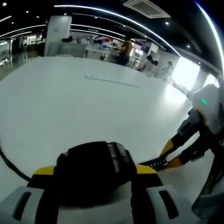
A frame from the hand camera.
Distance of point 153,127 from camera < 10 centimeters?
no
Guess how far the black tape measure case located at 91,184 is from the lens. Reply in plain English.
That's 6.3 centimeters.
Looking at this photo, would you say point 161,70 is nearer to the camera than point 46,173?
no
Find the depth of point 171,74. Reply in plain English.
Its depth is about 339.8 centimeters.
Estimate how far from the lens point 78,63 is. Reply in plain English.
61.7 centimeters.
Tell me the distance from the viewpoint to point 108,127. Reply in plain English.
It's roughly 22.2 centimeters from the lens.
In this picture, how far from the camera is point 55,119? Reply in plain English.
Roughly 18.8 centimeters.
